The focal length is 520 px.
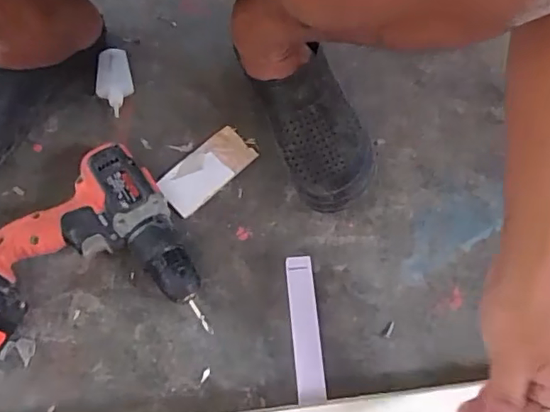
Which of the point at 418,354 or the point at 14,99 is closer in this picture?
the point at 418,354

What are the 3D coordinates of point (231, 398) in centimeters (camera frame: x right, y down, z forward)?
(-4.2, 18.5, 51.0)

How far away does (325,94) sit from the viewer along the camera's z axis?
1.881ft

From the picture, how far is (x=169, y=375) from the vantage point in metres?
0.52

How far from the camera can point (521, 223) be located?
0.39m

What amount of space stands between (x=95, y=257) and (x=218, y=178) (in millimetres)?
158

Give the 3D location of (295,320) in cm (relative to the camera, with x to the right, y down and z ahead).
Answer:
(2.1, 11.7, 53.5)

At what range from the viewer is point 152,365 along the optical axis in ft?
1.71

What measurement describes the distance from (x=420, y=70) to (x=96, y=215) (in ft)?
1.41

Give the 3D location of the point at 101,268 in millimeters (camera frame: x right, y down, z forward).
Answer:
(-184, 66, 556)

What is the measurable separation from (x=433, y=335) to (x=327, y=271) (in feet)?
0.41

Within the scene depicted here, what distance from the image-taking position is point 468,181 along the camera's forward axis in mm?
601

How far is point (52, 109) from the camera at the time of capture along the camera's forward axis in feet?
2.04

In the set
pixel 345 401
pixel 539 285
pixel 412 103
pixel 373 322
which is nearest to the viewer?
pixel 539 285

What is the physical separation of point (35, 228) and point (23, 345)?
11.7 centimetres

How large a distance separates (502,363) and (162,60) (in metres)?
0.52

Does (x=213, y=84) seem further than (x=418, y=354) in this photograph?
Yes

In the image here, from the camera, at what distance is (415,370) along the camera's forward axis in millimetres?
517

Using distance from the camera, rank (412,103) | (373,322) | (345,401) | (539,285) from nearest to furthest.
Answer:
(539,285), (345,401), (373,322), (412,103)

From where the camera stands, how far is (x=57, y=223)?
20.84 inches

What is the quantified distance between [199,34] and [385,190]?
31.9cm

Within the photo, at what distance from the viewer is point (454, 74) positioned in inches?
26.53

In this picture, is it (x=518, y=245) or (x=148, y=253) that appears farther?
(x=148, y=253)
